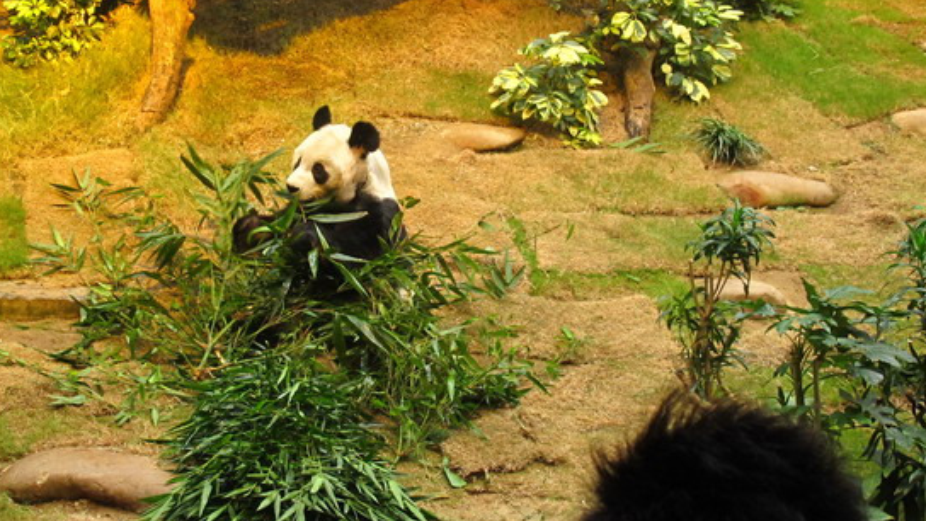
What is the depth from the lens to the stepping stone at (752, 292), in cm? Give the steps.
Edge pixels: (719, 291), (786, 298)
True size across the line of sight ~ 34.5 cm
Size in pixels = sqrt((786 - 719)**2 + (298 - 291)**2) = 67 px
Focal length ~ 1310 px
Distance = focal length * true size / size in pixels = 1310 * 34.5 / 67 = 674.6 cm
